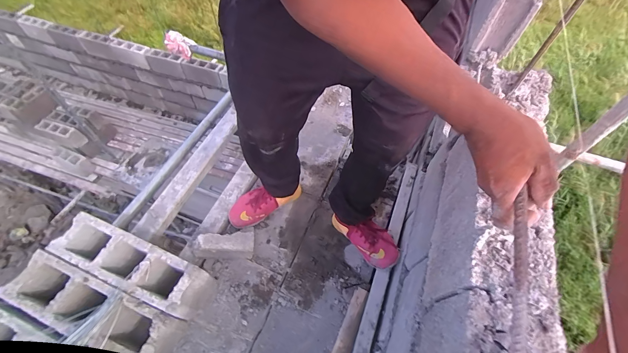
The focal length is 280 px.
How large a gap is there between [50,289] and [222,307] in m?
0.46

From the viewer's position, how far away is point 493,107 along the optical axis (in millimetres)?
296

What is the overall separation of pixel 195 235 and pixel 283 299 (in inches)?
14.39

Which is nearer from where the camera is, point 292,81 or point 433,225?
point 292,81

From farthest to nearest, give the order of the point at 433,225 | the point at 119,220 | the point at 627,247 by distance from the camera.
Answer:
1. the point at 119,220
2. the point at 433,225
3. the point at 627,247

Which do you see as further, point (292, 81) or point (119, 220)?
point (119, 220)

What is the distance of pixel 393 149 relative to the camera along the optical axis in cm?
59.0

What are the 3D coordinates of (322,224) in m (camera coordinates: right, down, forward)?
(0.031, 0.176, 1.040)

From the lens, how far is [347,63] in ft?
1.66

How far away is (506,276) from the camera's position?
39.8cm

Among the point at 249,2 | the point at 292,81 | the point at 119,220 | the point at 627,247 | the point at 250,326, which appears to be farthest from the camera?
the point at 119,220

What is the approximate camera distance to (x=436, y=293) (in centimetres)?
50.2

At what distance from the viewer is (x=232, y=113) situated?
1.28 m

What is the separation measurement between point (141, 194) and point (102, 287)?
0.56 metres

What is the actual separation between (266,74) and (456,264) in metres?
0.46

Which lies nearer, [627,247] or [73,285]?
[627,247]

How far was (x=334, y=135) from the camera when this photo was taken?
1.26m

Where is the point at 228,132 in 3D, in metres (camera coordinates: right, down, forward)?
(-0.370, -0.189, 1.214)

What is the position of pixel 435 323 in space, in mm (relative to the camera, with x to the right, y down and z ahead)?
(203, 247, 473)

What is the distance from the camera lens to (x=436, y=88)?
31.0 cm

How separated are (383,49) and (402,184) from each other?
858 millimetres

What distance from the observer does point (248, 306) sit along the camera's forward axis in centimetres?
87.7

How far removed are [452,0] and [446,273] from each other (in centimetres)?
43.7
